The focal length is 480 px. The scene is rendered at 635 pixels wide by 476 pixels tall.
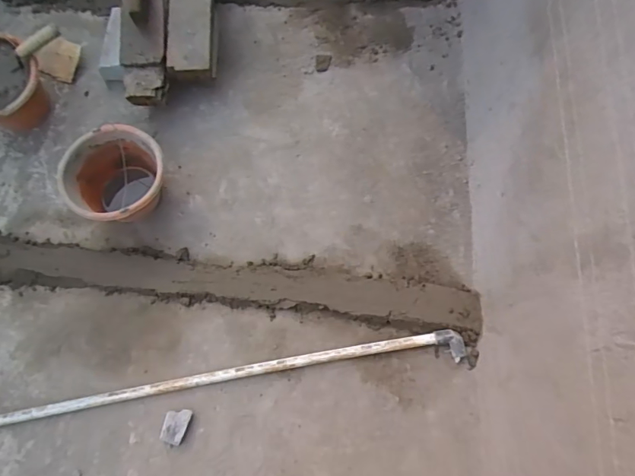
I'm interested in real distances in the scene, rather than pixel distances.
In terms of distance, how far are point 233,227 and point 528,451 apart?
0.864 metres

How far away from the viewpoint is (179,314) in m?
1.250

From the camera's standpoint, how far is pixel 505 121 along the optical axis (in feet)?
3.766

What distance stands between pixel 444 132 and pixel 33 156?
121.0cm

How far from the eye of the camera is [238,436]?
1171mm

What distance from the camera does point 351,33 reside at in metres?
1.502

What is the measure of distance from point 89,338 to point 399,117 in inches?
42.42

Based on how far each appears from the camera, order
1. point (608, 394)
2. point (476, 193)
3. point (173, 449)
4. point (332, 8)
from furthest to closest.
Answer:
point (332, 8), point (476, 193), point (173, 449), point (608, 394)

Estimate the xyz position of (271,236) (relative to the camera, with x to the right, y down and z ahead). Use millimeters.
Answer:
(-128, -3, 1320)

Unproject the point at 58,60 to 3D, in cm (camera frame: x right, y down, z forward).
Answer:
(-78.4, -53.9, 139.8)

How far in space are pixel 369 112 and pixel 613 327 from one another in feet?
2.962

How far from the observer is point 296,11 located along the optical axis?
1496mm

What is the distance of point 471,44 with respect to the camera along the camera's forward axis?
1.407 meters

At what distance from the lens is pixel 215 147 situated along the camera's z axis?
139.3 cm

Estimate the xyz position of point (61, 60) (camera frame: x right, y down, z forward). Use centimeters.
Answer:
(-77.8, -53.9, 140.0)

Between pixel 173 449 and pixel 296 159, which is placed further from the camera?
pixel 296 159

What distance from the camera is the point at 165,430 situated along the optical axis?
44.94 inches

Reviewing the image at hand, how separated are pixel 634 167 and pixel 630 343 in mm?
248

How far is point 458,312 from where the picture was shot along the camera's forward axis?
4.083 ft

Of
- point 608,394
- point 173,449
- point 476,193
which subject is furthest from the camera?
point 476,193

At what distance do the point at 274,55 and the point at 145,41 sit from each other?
1.286ft

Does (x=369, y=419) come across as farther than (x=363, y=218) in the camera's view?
No

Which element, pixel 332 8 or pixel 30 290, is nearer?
pixel 30 290
